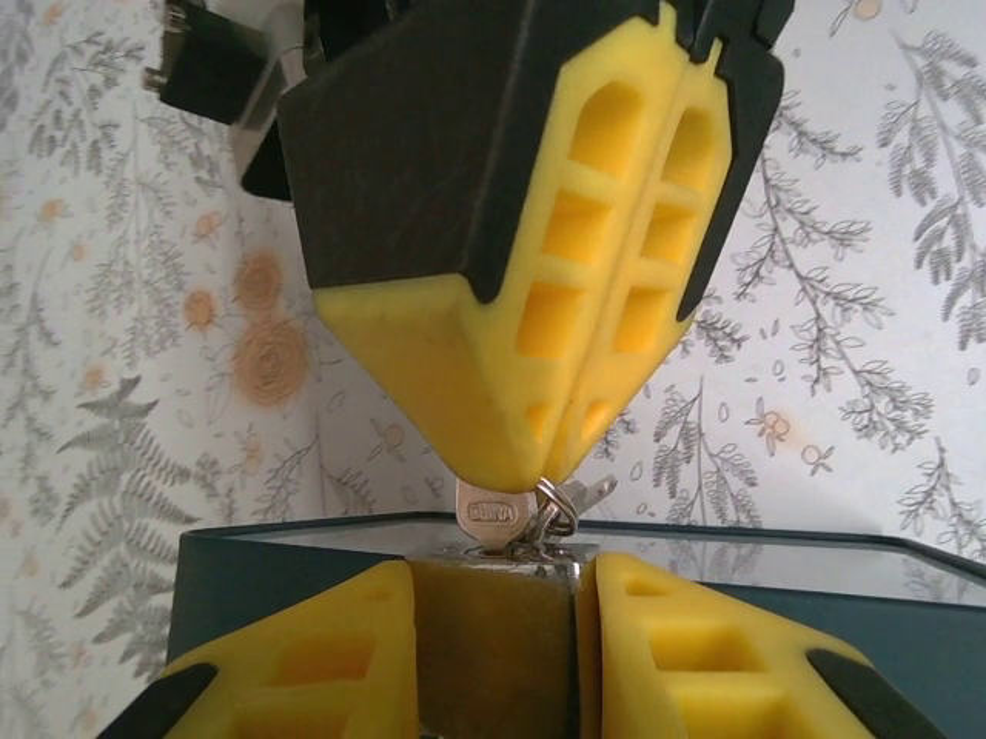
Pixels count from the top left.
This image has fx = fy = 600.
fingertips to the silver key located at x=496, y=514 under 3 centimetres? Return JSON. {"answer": true}
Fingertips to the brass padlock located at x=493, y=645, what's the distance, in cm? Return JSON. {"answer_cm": 1.3}
